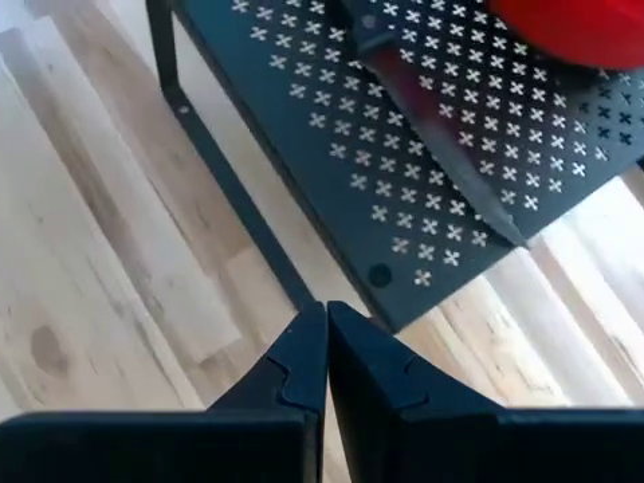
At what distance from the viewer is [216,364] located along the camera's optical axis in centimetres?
28.5

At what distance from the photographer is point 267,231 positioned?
1.020ft

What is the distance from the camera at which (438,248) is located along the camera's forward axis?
7.34 inches

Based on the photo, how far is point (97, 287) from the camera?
0.912 feet

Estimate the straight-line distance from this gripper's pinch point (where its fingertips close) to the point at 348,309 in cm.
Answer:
1.0

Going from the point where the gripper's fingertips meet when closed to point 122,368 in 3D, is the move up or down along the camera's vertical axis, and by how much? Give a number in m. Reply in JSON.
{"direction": "down", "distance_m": 0.063}

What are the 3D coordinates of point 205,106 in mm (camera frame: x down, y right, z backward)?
(-102, -88, -322)

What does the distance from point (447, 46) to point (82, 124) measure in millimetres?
248

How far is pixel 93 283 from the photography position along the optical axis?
278 millimetres

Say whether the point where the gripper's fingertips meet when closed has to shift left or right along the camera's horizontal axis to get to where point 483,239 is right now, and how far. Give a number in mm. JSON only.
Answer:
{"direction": "right", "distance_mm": 66}

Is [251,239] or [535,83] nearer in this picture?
[535,83]

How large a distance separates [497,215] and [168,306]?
0.209 metres

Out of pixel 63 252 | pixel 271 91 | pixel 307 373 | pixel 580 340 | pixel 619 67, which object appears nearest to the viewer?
pixel 307 373

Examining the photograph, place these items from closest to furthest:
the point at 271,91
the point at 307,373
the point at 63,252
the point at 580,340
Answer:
the point at 307,373, the point at 271,91, the point at 63,252, the point at 580,340

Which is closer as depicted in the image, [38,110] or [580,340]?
[38,110]

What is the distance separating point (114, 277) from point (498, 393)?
0.929 feet

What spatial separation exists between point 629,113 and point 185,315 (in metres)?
0.275

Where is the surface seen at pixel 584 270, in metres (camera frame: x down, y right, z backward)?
(0.023, 0.209, -0.362)

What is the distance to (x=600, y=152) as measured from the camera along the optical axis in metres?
0.215

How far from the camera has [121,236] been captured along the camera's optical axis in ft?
0.946

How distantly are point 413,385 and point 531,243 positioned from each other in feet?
1.083

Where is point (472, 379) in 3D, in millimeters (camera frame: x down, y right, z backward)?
(99, 108, -322)

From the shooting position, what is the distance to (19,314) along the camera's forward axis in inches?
10.39

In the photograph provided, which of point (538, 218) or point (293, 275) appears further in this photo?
point (293, 275)

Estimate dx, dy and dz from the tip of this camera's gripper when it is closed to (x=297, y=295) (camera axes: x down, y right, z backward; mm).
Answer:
(19, -20, -196)

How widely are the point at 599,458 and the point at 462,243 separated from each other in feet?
0.515

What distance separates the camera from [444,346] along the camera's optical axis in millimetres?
322
